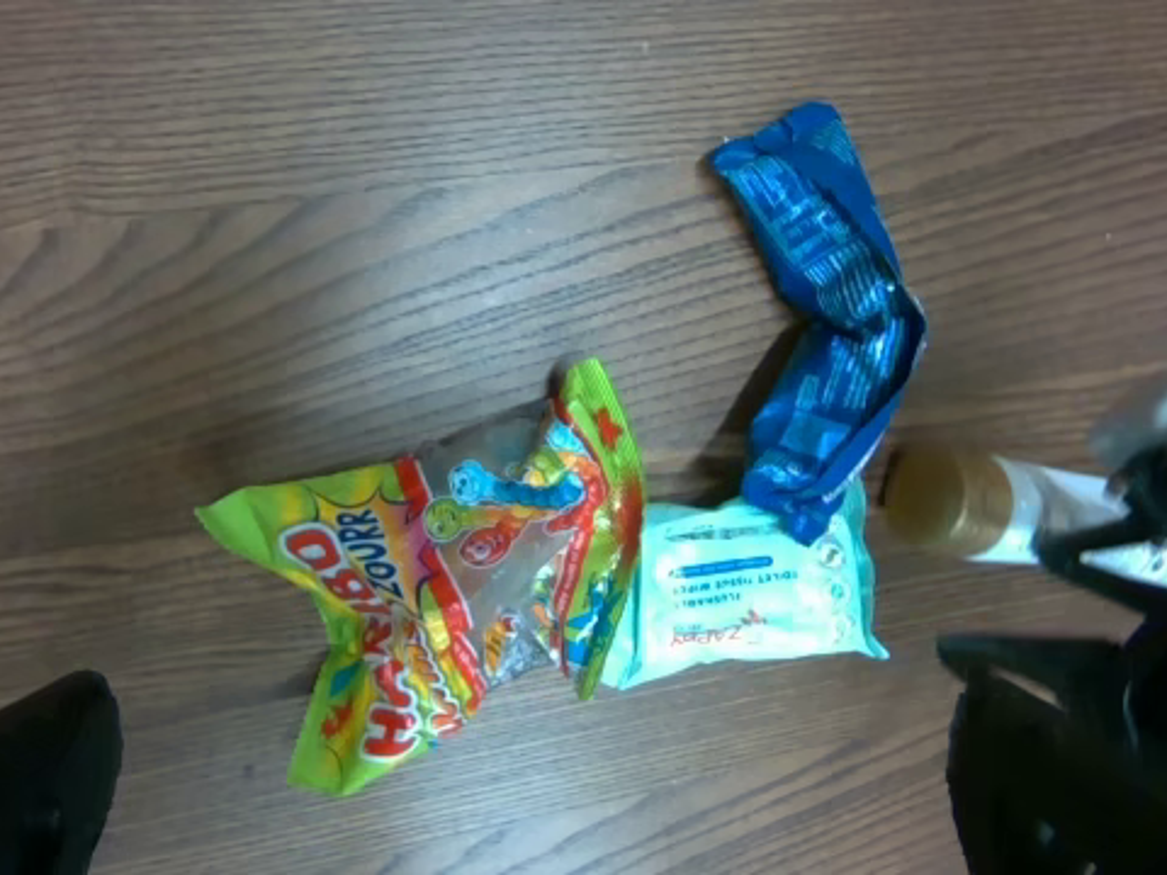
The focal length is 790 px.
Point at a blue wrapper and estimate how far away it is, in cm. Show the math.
Position in the image: (793, 173)
Edge pixels: (805, 105), (842, 499)
Size in pixels = √((842 − 805)² + (499 − 105)²) = 396 px
Real size ≈ 16.6 cm
Depth = focal length × real size ÷ size in pixels = 790 × 16.6 ÷ 396 = 33.1 cm
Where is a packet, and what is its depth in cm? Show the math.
Position in the image: (740, 596)
Edge pixels: (726, 504), (744, 658)
Size in pixels = √((744 − 726)² + (658 − 504)²) = 155 px
Real size ≈ 6.6 cm
Depth = focal length × real size ÷ size in pixels = 790 × 6.6 ÷ 155 = 33.6 cm
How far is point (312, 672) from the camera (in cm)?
33.3
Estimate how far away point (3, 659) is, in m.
0.309
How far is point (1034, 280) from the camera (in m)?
0.376
